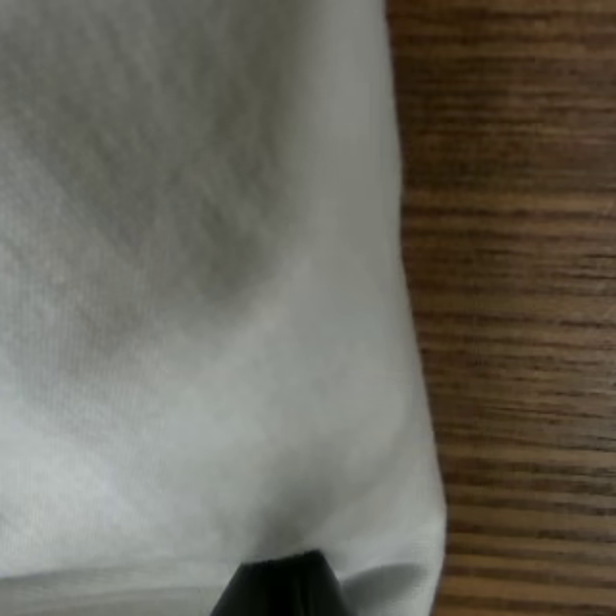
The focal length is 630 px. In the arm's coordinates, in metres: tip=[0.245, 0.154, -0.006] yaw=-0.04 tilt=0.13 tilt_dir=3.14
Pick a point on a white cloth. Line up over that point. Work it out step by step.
White cloth: pixel (47, 374)
Where the gripper would land: (284, 555)
Offset right in the image ≈ -0.032 m
Offset up in the image ≈ 0.032 m
Image right, in the arm's axes = (cos(yaw), sin(yaw)) = (cos(-0.04), sin(-0.04)) = (0.999, -0.040)
Image up, in the arm's axes = (-sin(yaw), cos(yaw)) = (0.040, 0.999)
Move = offset right × image right + offset up × image up = -0.032 × (0.999, -0.040) + 0.032 × (0.040, 0.999) = (-0.031, 0.033) m
Goal = tip + move = (0.245, 0.154) + (-0.031, 0.033) = (0.214, 0.187) m
Length of the move = √((-0.031)² + 0.033²) = 0.045 m
Lined up already (within 0.02 m)? 0.045 ≥ 0.02, so no
